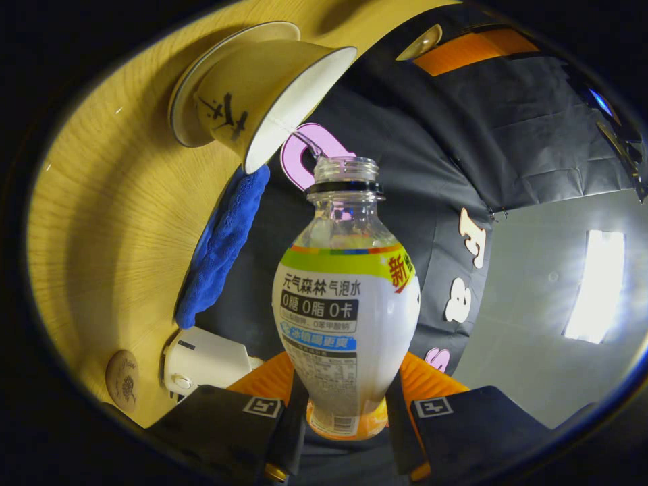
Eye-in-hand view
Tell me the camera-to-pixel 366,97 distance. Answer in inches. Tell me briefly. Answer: 33.3 inches, roughly.
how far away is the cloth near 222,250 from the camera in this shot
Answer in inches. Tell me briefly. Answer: The depth is 14.1 inches.
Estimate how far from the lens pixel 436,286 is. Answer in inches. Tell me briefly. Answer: It's 36.4 inches away.
